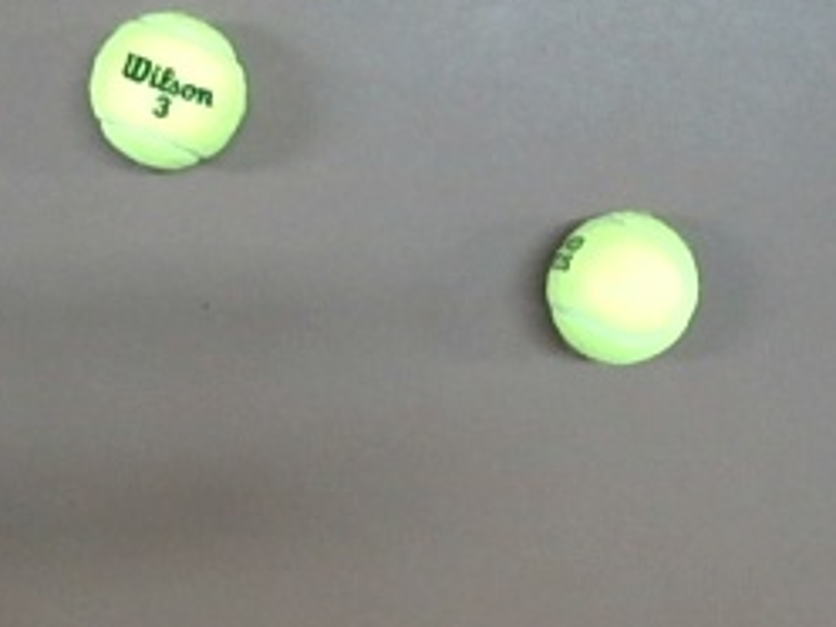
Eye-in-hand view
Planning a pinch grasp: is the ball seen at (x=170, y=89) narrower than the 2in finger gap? No.
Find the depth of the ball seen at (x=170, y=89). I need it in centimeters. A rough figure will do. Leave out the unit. 56
